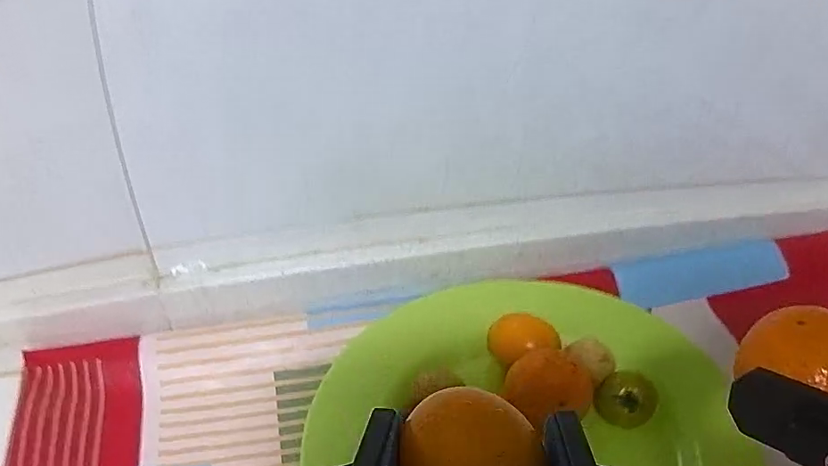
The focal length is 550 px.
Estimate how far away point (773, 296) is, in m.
0.34
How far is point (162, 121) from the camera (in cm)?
21.7
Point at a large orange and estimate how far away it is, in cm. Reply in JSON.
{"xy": [803, 342], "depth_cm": 13.2}
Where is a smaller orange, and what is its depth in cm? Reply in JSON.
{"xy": [546, 382], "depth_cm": 23.7}
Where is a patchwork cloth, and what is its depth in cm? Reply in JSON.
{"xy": [165, 443], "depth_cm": 23.1}
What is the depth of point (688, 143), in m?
0.32
